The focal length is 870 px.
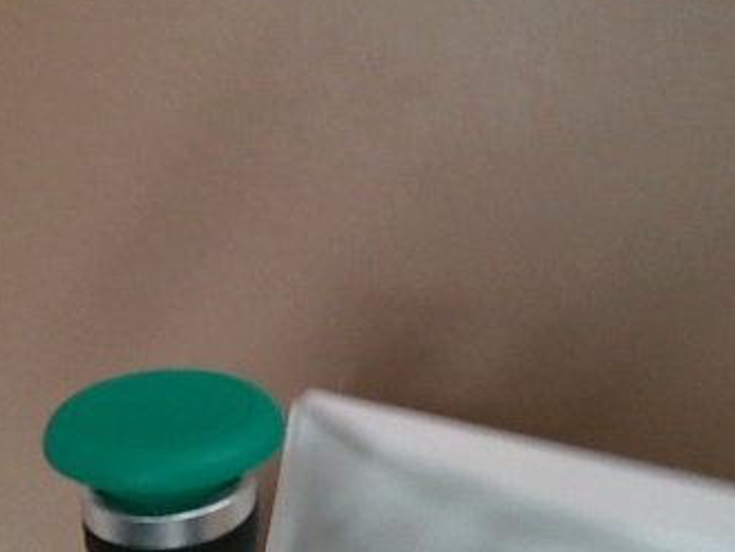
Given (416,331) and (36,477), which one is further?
(36,477)

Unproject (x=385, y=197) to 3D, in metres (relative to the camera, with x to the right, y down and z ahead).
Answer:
(0.005, -0.027, 0.316)

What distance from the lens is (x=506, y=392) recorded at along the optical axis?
32.0 cm

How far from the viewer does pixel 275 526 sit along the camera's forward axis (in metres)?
0.297

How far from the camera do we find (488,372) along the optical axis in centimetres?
32.0

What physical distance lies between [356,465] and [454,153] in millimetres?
113

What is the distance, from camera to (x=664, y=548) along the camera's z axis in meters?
0.280

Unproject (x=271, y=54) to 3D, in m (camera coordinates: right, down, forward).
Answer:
(-0.035, -0.078, 0.313)

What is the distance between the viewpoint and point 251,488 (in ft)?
0.452

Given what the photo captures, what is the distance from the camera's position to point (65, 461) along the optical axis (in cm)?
13.0

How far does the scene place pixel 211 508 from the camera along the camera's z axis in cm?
13.1

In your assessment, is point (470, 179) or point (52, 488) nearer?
point (470, 179)

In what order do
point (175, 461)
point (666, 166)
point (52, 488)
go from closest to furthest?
point (175, 461) < point (666, 166) < point (52, 488)

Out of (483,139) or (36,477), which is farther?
(36,477)

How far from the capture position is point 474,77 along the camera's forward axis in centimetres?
30.8

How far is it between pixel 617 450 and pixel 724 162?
10.3 cm

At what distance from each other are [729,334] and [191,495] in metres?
0.233

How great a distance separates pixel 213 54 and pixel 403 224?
0.092 meters

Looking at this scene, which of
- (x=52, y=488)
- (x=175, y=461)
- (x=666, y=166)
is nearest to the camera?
(x=175, y=461)

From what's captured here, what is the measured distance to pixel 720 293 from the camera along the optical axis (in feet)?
1.014

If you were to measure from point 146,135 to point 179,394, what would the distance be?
0.641 ft

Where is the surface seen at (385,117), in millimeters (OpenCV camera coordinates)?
(5, -55, 312)

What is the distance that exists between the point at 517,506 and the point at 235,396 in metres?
0.163
